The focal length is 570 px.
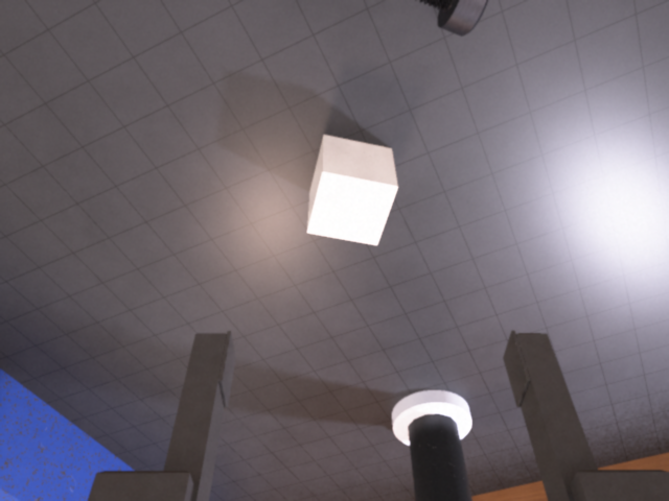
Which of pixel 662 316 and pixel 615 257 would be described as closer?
pixel 615 257

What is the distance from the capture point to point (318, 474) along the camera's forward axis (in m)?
0.761

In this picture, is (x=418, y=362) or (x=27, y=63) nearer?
(x=27, y=63)

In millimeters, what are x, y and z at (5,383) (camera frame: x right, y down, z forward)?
(-356, 144, 621)

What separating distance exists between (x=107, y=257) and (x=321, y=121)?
23.8cm

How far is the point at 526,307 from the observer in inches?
22.16

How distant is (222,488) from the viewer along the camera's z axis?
78.4 cm

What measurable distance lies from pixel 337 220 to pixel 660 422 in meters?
0.519

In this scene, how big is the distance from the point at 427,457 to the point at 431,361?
99 mm

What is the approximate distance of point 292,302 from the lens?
0.558m

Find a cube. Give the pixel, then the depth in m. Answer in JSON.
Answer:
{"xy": [351, 190], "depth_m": 0.410}

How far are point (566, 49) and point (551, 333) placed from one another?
0.299m

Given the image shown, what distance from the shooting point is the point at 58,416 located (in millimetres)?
669

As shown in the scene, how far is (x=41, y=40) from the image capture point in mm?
396

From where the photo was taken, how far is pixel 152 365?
61.8 centimetres

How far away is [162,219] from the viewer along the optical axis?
49.4 cm

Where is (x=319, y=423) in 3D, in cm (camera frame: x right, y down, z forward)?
(-1.8, 20.7, 68.6)

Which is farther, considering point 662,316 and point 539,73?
point 662,316
